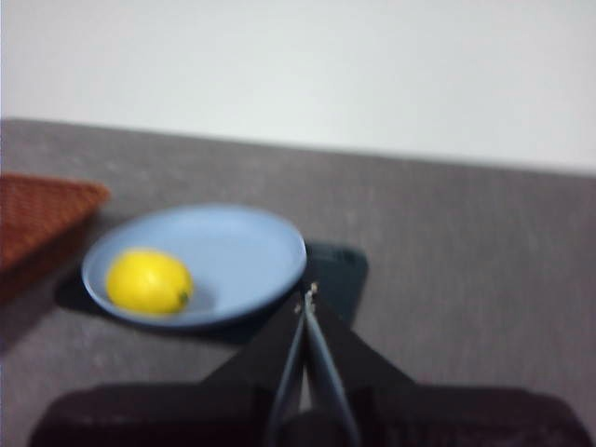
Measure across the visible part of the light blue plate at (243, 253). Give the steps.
Physical span ≈ 19.1 cm
Opposite edges: (84, 282), (304, 250)
Span in the image = √((304 - 84)² + (282 - 250)²) = 222 px
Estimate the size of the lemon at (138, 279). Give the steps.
Physical span ≈ 6.8 cm
Opposite edges: (106, 274), (192, 288)
Span in the image = √((192 - 106)² + (288 - 274)²) = 87 px
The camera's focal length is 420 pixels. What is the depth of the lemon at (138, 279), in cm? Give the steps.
Distance = focal length · physical span / span in the image = 420 · 6.8 / 87 = 32.8 cm
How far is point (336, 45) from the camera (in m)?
0.71
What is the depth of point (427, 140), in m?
0.74
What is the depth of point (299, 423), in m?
0.12
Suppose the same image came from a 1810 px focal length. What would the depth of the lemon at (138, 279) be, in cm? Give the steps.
Distance = focal length · physical span / span in the image = 1810 · 6.8 / 87 = 141.5 cm
